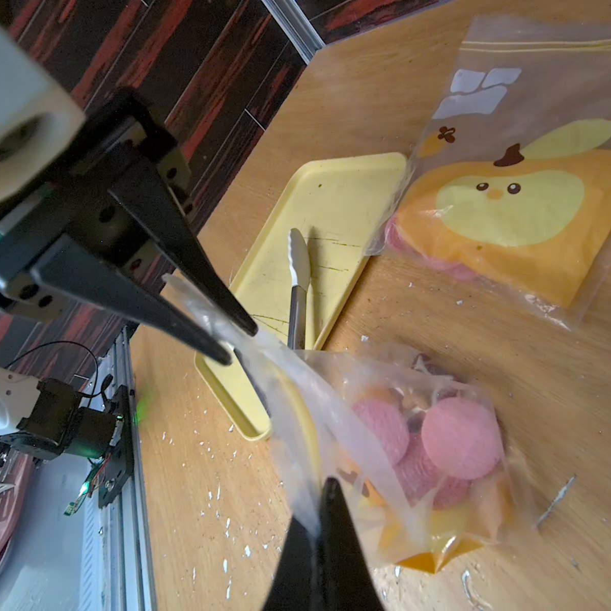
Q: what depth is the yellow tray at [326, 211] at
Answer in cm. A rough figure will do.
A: 41 cm
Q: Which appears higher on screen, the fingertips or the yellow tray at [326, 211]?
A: the yellow tray at [326, 211]
